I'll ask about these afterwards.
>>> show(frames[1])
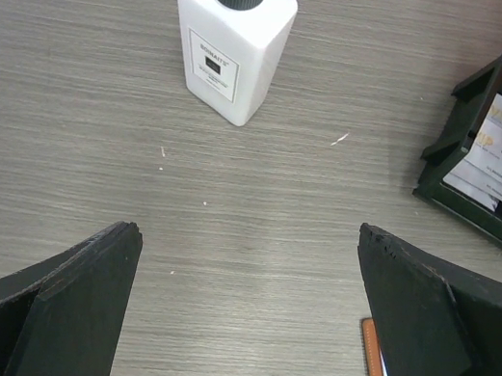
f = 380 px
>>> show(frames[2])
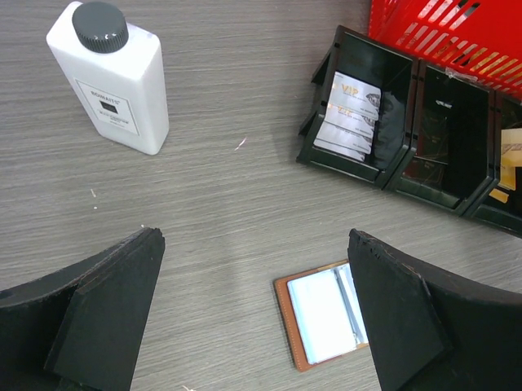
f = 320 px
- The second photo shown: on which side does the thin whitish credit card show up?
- Right.
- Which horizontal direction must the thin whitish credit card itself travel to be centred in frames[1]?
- Left.
